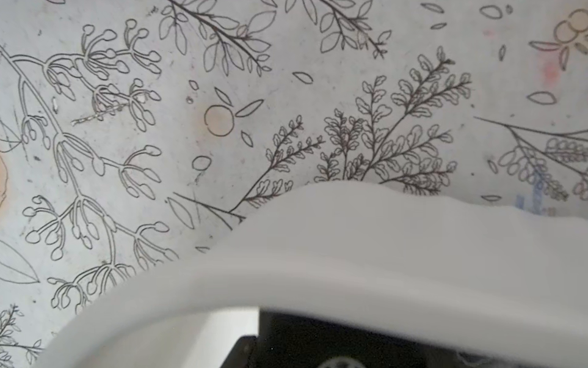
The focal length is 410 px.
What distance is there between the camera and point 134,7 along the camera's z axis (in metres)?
0.12

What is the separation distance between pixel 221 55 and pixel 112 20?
0.113 feet

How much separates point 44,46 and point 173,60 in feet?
0.14

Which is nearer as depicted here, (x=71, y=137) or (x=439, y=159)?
(x=439, y=159)

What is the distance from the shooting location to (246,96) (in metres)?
0.12

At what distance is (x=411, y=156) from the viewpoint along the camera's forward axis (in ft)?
0.36

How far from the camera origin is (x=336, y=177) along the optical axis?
117 millimetres

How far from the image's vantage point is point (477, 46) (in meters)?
0.10

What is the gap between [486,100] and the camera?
0.326ft

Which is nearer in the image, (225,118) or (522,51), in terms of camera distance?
(522,51)

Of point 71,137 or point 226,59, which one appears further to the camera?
point 71,137

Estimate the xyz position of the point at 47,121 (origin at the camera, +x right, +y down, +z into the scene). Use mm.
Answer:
(-77, -19, 136)

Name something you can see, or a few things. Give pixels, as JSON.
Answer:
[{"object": "storage box", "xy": [468, 256]}]

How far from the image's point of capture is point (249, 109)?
0.12m

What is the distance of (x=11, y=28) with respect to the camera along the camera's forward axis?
5.05 inches

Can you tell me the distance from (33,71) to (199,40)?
5.6cm

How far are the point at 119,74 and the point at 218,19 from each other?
35 millimetres

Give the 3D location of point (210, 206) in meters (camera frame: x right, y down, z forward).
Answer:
(-0.024, 0.006, 0.131)
